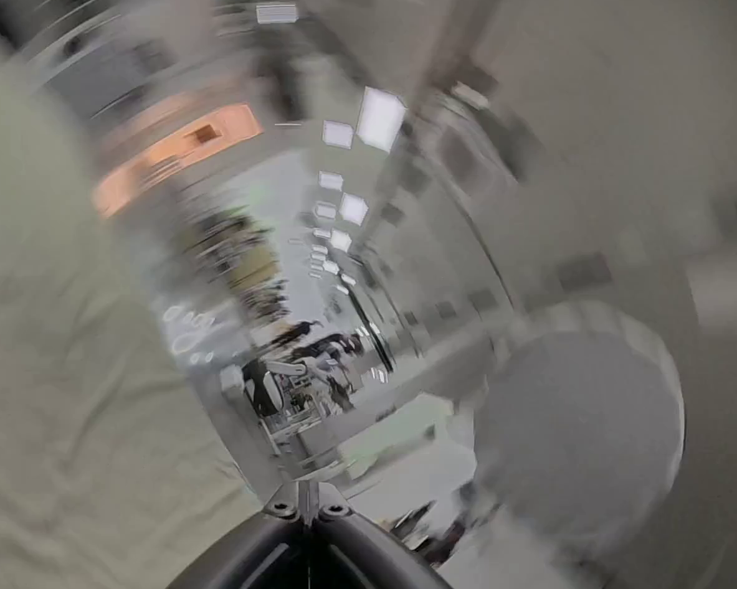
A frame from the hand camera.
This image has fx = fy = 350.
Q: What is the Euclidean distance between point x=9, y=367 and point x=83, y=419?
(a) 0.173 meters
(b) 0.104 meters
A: a
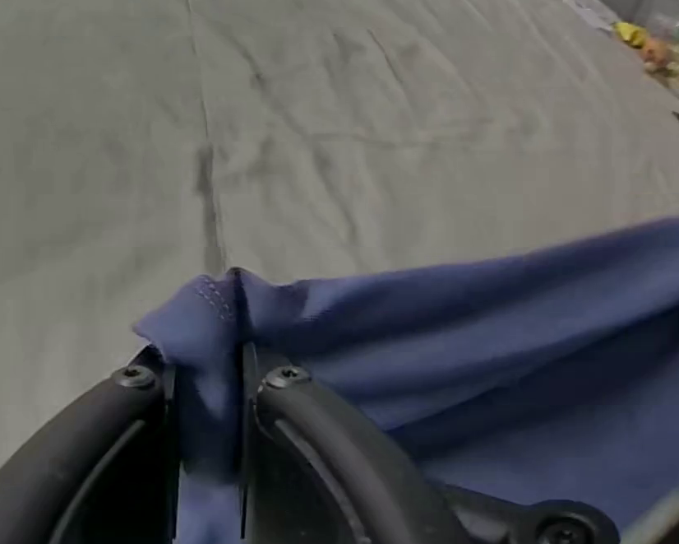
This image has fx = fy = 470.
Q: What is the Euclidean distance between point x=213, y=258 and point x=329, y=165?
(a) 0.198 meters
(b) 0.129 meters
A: b
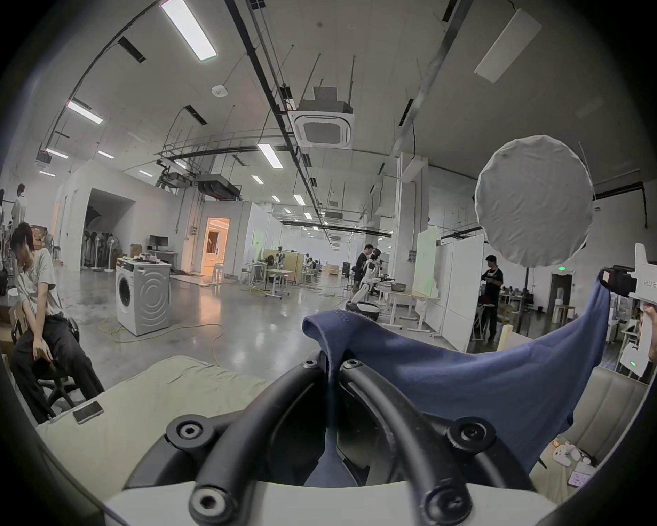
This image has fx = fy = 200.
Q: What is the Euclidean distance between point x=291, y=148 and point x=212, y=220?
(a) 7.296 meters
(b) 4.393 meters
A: b
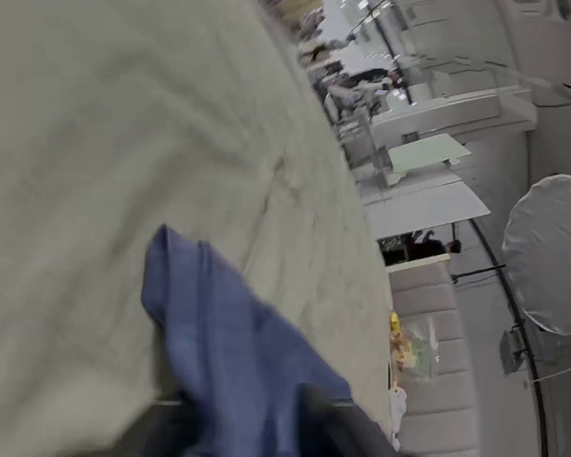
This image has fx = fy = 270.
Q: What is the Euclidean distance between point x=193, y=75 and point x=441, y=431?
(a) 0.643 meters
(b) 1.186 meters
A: b
